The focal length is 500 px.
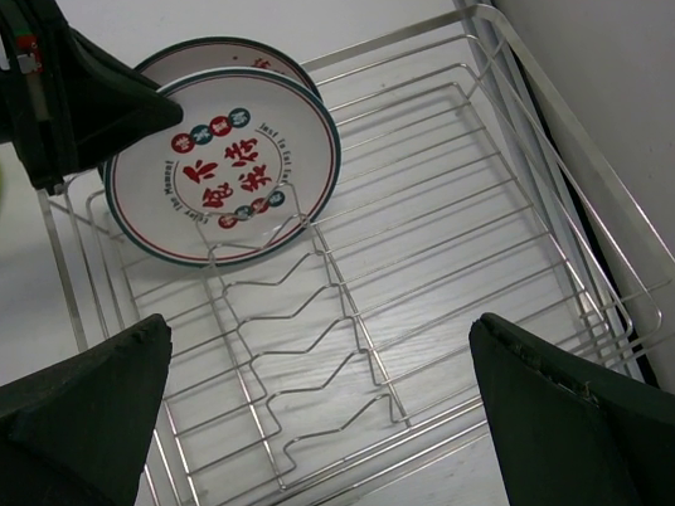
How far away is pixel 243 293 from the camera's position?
440mm

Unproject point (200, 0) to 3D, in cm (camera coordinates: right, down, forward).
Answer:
(-15.3, -28.2, 54.2)

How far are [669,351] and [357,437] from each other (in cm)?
29.1

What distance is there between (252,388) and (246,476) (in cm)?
6.8

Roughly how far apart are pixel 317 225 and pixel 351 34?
229mm

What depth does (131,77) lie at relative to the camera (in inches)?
11.37

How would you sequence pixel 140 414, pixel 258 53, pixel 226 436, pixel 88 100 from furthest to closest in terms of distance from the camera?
pixel 226 436, pixel 258 53, pixel 88 100, pixel 140 414

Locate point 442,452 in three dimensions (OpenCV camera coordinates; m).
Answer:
(0.085, 0.163, 0.406)

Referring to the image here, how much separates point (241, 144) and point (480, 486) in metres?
0.328

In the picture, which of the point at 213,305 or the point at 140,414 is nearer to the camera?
the point at 140,414

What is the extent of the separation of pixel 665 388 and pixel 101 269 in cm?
52.7

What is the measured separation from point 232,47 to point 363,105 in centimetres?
20.3

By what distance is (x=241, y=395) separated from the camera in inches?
16.23

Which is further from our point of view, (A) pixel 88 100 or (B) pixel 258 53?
(B) pixel 258 53

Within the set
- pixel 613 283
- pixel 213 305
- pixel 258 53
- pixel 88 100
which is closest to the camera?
pixel 88 100

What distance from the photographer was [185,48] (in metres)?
0.322

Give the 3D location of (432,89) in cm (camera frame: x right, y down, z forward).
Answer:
(9.9, -17.1, 51.8)

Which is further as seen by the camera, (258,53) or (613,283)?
(613,283)

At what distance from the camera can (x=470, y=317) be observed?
17.46 inches

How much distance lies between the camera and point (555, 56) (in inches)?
20.29

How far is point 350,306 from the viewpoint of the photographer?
0.441m

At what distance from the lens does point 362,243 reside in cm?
46.1

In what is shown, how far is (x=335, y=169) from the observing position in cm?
39.7
